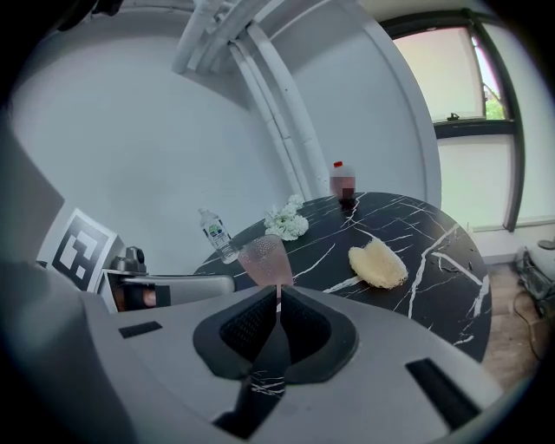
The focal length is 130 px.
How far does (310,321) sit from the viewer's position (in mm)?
69

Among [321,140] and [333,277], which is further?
[321,140]

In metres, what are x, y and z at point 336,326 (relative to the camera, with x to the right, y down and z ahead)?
(0.027, 0.051, 0.051)

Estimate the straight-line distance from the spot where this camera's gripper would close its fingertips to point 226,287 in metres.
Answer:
0.04

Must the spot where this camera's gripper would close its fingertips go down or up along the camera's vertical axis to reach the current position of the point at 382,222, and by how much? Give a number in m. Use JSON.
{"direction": "up", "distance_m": 0.052}

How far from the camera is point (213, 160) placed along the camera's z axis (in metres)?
0.73

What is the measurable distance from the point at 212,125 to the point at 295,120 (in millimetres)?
566

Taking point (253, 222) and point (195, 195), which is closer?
point (195, 195)

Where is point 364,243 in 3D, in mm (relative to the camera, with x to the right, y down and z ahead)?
(183, 46, 250)

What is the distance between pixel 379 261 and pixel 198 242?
77.3 centimetres

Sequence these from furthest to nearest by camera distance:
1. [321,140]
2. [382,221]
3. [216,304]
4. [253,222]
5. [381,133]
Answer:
[253,222] > [321,140] > [381,133] > [382,221] > [216,304]

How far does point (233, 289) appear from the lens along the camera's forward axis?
115 millimetres

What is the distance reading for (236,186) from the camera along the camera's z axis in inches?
33.05

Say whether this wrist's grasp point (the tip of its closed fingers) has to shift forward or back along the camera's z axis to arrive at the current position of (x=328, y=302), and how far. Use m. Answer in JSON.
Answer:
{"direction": "back", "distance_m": 0.033}

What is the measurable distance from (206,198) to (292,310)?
777 mm

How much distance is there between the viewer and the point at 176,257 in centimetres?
56.5

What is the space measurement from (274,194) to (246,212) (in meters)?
0.32

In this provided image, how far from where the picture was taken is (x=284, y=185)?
0.92 meters

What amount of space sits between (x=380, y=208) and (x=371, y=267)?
0.854 ft

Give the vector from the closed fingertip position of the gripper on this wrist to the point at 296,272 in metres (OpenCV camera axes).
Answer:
(0.042, 0.053, 0.154)

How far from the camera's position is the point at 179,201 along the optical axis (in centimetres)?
59.3

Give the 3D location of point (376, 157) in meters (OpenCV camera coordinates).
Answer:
(0.547, -0.362, 0.593)

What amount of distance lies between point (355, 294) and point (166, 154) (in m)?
0.94

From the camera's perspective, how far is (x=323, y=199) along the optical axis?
61.7 centimetres

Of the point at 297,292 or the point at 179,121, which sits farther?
the point at 179,121

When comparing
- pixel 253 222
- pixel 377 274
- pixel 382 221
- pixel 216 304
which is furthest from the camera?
pixel 253 222

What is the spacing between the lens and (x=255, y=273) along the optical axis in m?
0.19
